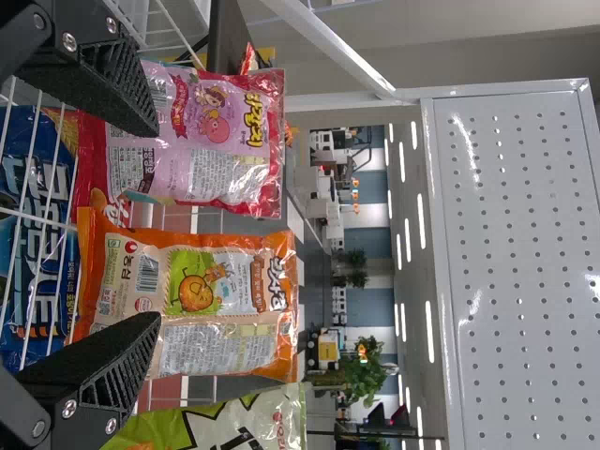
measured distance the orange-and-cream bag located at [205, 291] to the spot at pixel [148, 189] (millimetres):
112
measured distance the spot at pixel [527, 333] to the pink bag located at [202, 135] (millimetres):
380
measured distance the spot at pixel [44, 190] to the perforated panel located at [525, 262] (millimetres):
492
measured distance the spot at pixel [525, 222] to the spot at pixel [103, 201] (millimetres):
425
